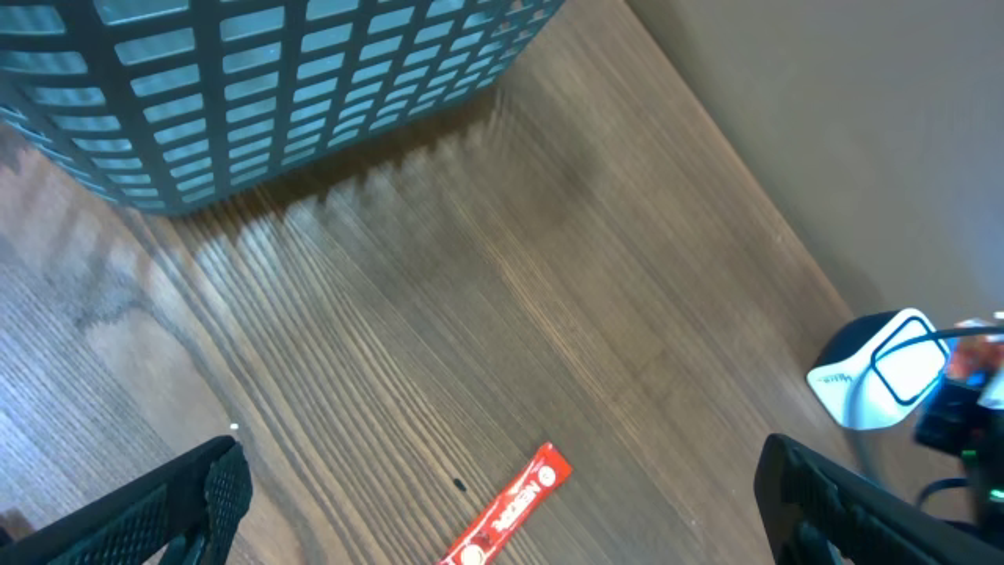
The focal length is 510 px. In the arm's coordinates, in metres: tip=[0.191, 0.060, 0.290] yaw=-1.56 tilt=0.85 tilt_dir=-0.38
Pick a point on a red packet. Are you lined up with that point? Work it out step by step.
Red packet: at (545, 473)
Going straight down, the gripper lands at: (330, 448)
Error right in the picture ≈ 0.170 m
Error up in the picture ≈ -0.018 m
Picture right, in the arm's axes = (cos(yaw), sin(yaw)) = (cos(-1.56), sin(-1.56)) = (0.011, -1.000)
Picture up, in the arm's axes = (-sin(yaw), cos(yaw)) = (1.000, 0.011)
Move = error right × picture right + error up × picture up = 0.170 × (0.011, -1.000) + (-0.018) × (1.000, 0.011) = (-0.016, -0.170) m
Target = tip + move = (0.191, 0.060) + (-0.016, -0.170) = (0.175, -0.110) m
Length of the move = √((-0.016)² + (-0.170)²) = 0.171 m
Lined up (within 0.02 m)? 0.171 ≥ 0.02, so no
